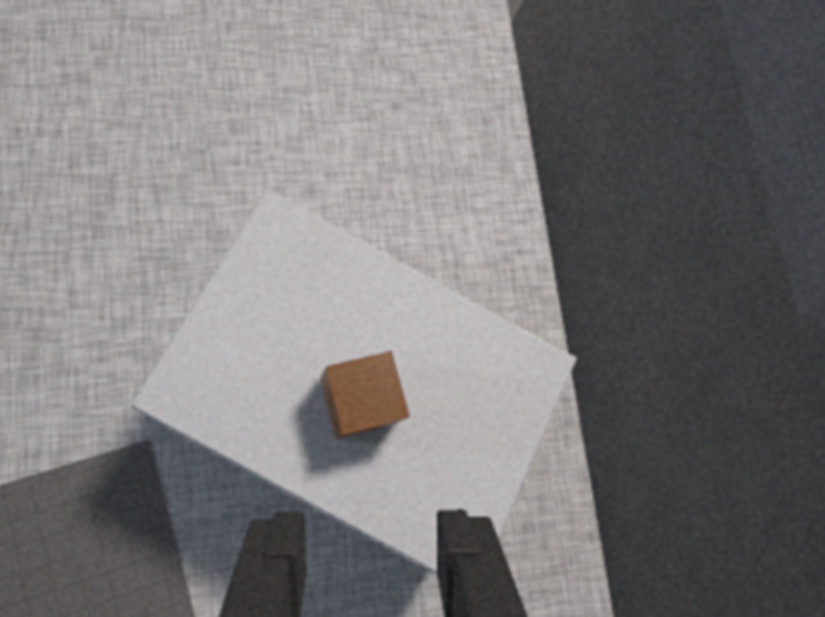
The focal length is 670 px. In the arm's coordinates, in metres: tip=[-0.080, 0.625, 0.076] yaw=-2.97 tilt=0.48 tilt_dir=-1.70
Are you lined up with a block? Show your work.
Block: pixel (364, 395)
Going straight down, the gripper lands at: (314, 516)
Error right in the picture: about 0.010 m
Error up in the picture: about 0.045 m
Picture right, in the arm's axes = (cos(yaw), sin(yaw)) = (cos(-2.97), sin(-2.97)) = (-0.985, -0.171)
Picture up, in the arm's axes = (-sin(yaw), cos(yaw)) = (0.171, -0.985)
Move = error right * picture right + error up * picture up = 0.010 * (-0.985, -0.171) + 0.045 * (0.171, -0.985) = (-0.002, -0.046) m
Goal = tip + move = (-0.080, 0.625) + (-0.002, -0.046) = (-0.082, 0.579) m
Distance to move = sqrt((-0.002)^2 + (-0.046)^2) = 0.046 m
Lined up (within 0.02 m)? 0.046 >= 0.02, so no
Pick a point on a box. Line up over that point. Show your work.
Box: pixel (334, 313)
Going straight down, the gripper lands at: (314, 516)
Error right in the picture: about 0.002 m
Error up in the picture: about 0.081 m
Picture right, in the arm's axes = (cos(yaw), sin(yaw)) = (cos(-2.97), sin(-2.97)) = (-0.985, -0.171)
Picture up, in the arm's axes = (-sin(yaw), cos(yaw)) = (0.171, -0.985)
Move = error right * picture right + error up * picture up = 0.002 * (-0.985, -0.171) + 0.081 * (0.171, -0.985) = (0.012, -0.080) m
Goal = tip + move = (-0.080, 0.625) + (0.012, -0.080) = (-0.068, 0.545) m
Distance to move = sqrt(0.012^2 + (-0.080)^2) = 0.081 m
Already lined up (within 0.02 m)? 0.081 >= 0.02, so no
